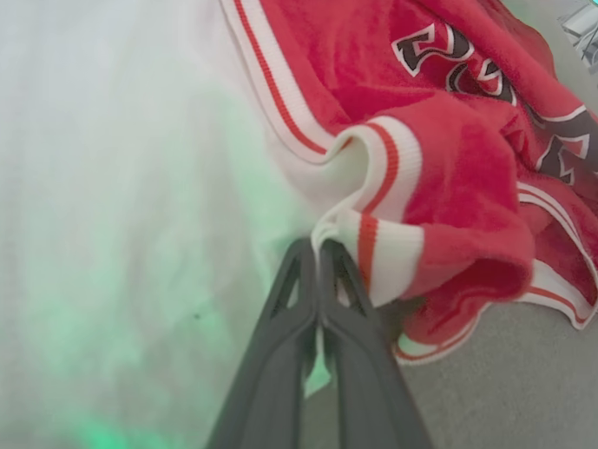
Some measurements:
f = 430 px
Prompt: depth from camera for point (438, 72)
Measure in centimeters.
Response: 20cm

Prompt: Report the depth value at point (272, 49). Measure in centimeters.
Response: 14cm

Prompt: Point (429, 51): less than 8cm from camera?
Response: Nope

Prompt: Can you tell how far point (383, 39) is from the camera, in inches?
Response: 7in

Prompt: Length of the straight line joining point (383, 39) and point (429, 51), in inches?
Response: 1in

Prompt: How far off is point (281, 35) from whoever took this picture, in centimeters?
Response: 15cm

